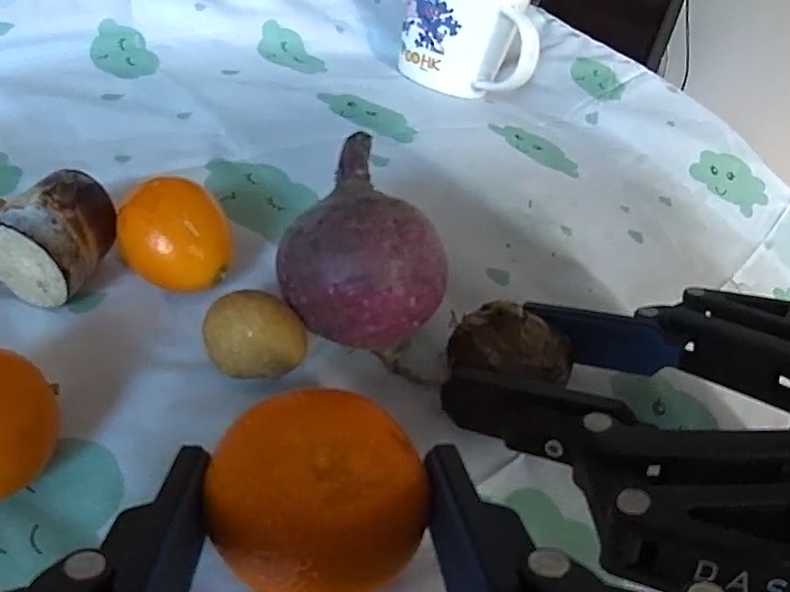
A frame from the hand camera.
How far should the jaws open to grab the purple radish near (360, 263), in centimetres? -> About 4.6 centimetres
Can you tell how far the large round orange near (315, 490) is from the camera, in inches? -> About 3.7 inches
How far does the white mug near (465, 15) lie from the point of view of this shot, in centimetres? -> About 32.8 centimetres
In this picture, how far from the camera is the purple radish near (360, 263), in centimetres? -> About 14.5 centimetres
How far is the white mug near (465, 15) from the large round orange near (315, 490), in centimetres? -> About 35.1 centimetres
